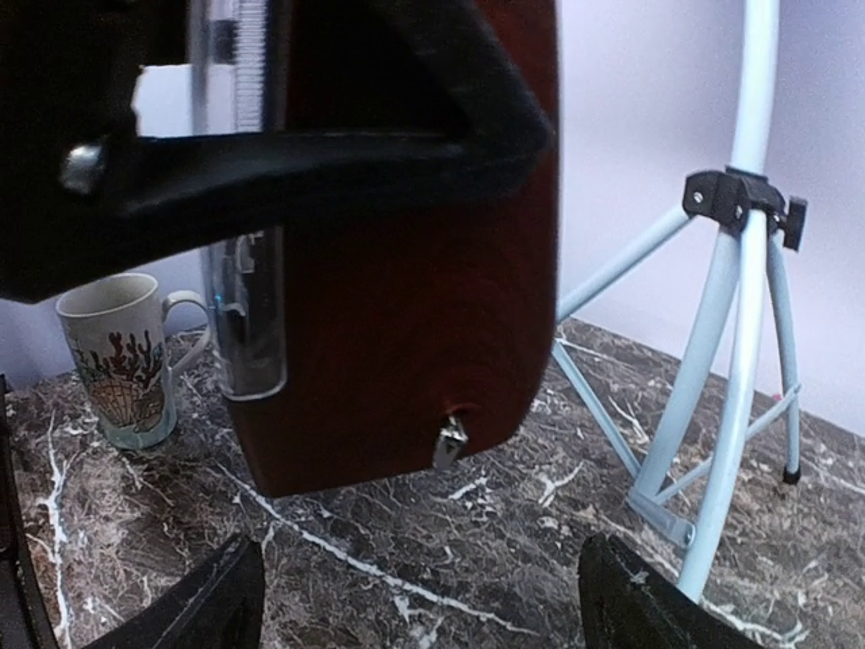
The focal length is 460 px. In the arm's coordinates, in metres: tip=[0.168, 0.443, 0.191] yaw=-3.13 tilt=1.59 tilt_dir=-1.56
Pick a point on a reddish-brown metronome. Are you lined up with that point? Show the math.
Reddish-brown metronome: pixel (404, 272)
Where the gripper would land if lowered vertically: (421, 561)
Error right in the picture ≈ -0.008 m
Error up in the picture ≈ 0.021 m
Picture right, in the arm's axes = (cos(yaw), sin(yaw)) = (cos(-3.13), sin(-3.13)) = (-1.000, -0.012)
Picture up, in the arm's axes = (-sin(yaw), cos(yaw)) = (0.012, -1.000)
Move = error right × picture right + error up × picture up = -0.008 × (-1.000, -0.012) + 0.021 × (0.012, -1.000) = (0.008, -0.021) m
Goal = tip + move = (0.168, 0.443) + (0.008, -0.021) = (0.176, 0.422) m
Length of the move = √(0.008² + (-0.021)²) = 0.022 m
Lined up (within 0.02 m)? 0.022 ≥ 0.02, so no
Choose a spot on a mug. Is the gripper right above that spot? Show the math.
Mug: pixel (120, 358)
Where the gripper would land if lowered vertically: (421, 561)
Error right in the picture ≈ -0.231 m
Error up in the picture ≈ 0.210 m
Picture right, in the arm's axes = (cos(yaw), sin(yaw)) = (cos(-3.13), sin(-3.13)) = (-1.000, -0.012)
Picture up, in the arm's axes = (-sin(yaw), cos(yaw)) = (0.012, -1.000)
Move = error right × picture right + error up × picture up = -0.231 × (-1.000, -0.012) + 0.210 × (0.012, -1.000) = (0.234, -0.207) m
Goal = tip + move = (0.168, 0.443) + (0.234, -0.207) = (0.402, 0.236) m
Length of the move = √(0.234² + (-0.207)²) = 0.312 m
Lined up (within 0.02 m)? 0.312 ≥ 0.02, so no
